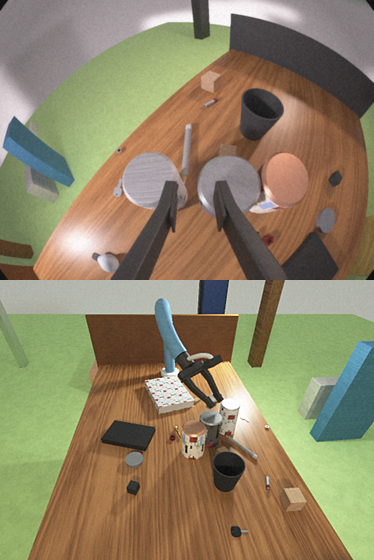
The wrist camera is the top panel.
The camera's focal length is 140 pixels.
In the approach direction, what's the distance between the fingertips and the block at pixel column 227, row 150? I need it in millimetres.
The block at pixel column 227, row 150: 133 millimetres.

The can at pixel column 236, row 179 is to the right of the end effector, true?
yep

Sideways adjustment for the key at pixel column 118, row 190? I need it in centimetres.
Roughly 15 centimetres to the left for the key at pixel column 118, row 190.

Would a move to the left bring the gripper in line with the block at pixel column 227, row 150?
nope

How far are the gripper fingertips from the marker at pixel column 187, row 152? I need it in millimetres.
159 millimetres away.

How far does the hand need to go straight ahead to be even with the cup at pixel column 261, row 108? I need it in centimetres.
20 centimetres in the pointing direction.

